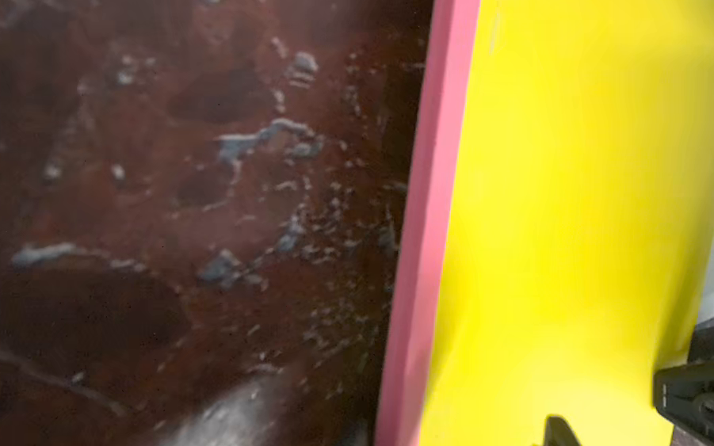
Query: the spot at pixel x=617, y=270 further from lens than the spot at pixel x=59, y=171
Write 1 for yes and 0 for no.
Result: 1
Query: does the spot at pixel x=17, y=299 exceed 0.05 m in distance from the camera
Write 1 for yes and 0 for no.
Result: 1
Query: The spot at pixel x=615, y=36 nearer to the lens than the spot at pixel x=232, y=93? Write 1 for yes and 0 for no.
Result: 0
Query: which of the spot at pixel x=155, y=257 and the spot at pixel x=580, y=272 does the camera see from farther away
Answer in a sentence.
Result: Of the spot at pixel x=155, y=257 and the spot at pixel x=580, y=272, the more remote from the camera is the spot at pixel x=580, y=272.
